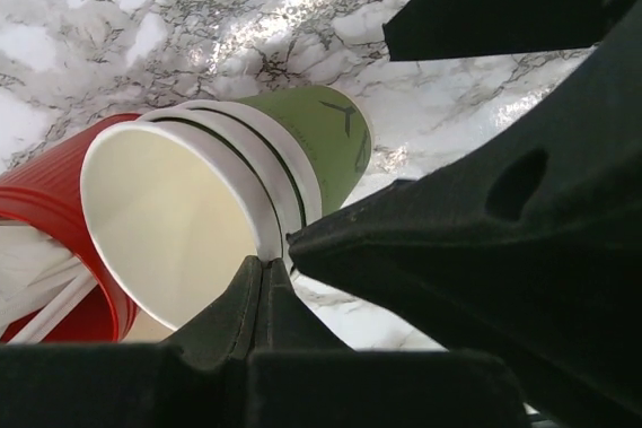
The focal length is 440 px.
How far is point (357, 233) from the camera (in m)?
0.08
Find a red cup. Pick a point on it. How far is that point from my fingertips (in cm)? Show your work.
Where the fingertips would meet: pixel (264, 264), depth ≈ 14.9 cm
Red cup: pixel (36, 194), depth ≈ 20.0 cm
Forward = object depth − fingertip depth = 20.0 − 14.9 = 5.1 cm
Right of the fingertips ≈ -10.6 cm
Down from the fingertips ≈ -2.5 cm
Straight-line distance = √(forward² + right² + down²) = √(5.1² + (-10.6)² + (-2.5)²) = 12.0 cm
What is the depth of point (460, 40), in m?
0.14
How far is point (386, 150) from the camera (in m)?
0.31
